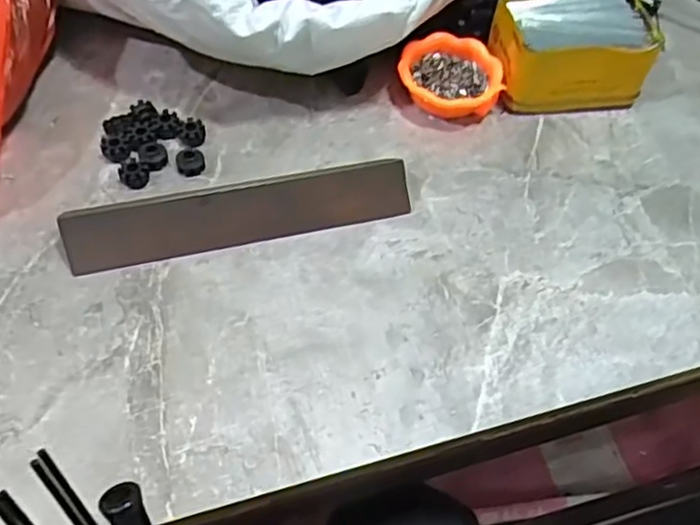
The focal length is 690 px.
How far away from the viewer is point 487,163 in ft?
1.661

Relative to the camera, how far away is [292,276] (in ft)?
1.425

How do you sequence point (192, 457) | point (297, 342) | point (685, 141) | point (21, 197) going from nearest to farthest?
point (192, 457), point (297, 342), point (21, 197), point (685, 141)

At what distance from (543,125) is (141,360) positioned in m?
0.346

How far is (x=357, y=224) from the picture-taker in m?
0.456

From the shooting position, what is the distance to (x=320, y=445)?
372mm

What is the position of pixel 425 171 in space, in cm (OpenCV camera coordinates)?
(5.4, -6.5, 49.5)

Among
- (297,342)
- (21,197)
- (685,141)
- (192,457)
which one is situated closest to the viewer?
(192,457)

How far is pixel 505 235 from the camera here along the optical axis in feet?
1.527

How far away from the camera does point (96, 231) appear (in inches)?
16.38

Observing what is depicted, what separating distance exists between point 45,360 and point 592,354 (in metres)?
0.318

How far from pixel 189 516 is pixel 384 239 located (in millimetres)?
206

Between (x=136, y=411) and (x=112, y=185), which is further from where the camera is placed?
(x=112, y=185)

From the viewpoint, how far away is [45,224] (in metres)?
0.445

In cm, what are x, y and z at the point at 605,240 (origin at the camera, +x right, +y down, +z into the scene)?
(17.7, -1.5, 47.3)

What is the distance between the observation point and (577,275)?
0.451 meters

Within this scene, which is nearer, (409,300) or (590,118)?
(409,300)

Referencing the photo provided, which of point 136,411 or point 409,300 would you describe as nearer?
point 136,411

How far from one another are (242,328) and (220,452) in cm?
7.7

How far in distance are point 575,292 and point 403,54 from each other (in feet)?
0.741

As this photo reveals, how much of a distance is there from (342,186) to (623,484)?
38.27 inches

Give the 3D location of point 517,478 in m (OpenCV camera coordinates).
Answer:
(0.286, 0.370, 1.176)

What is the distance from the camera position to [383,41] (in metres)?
0.485
